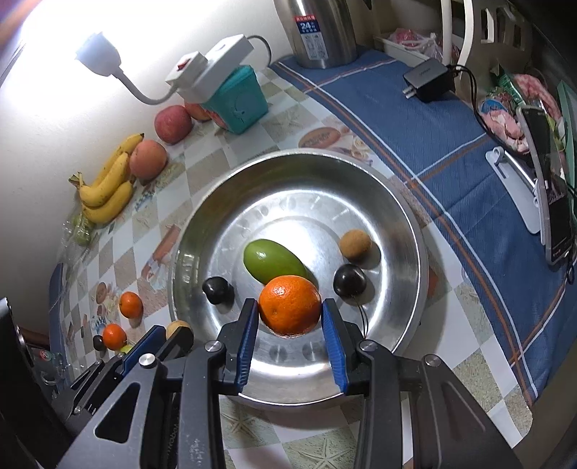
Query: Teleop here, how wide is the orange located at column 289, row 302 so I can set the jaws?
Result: ~33 millimeters
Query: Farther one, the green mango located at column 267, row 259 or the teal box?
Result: the teal box
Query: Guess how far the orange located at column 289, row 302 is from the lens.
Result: ~111 millimeters
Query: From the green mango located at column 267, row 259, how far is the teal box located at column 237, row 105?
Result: ~221 millimeters
